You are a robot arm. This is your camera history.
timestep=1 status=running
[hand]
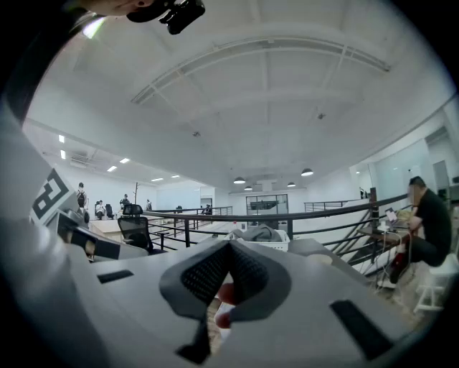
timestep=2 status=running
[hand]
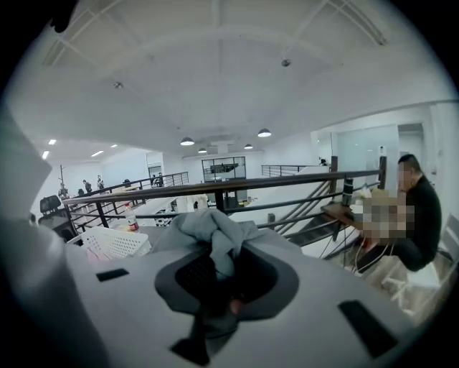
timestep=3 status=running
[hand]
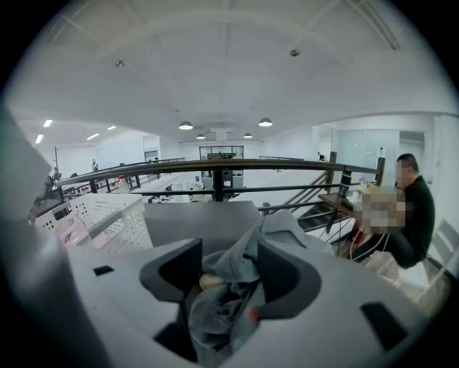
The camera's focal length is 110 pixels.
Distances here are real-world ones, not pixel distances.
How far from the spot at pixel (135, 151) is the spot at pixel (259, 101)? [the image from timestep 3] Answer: 6.12 metres
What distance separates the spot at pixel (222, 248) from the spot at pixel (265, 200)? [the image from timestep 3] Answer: 2.32 metres
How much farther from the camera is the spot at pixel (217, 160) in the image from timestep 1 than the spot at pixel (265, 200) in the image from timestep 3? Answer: 2.67 metres
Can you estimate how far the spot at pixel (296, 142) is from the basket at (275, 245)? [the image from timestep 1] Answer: 4.52 metres
